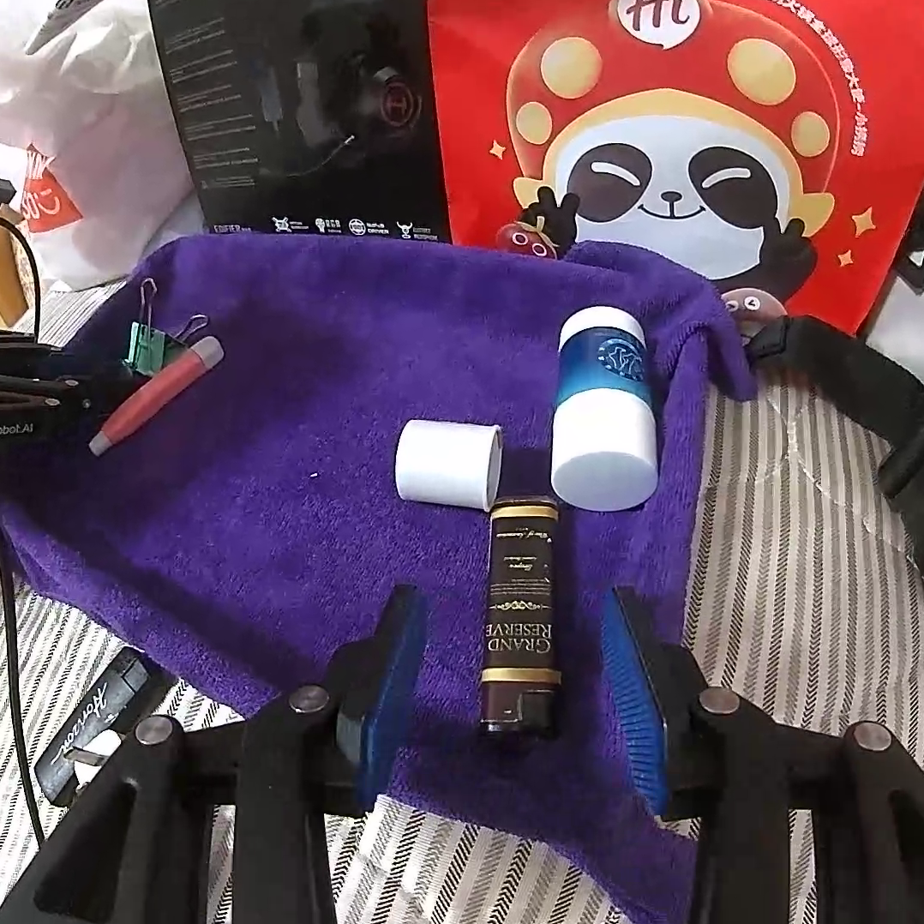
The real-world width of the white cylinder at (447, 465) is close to 3 cm.
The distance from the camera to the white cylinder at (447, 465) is 17 cm.
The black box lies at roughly 24 cm from the camera.
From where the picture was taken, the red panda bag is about 15 cm away.
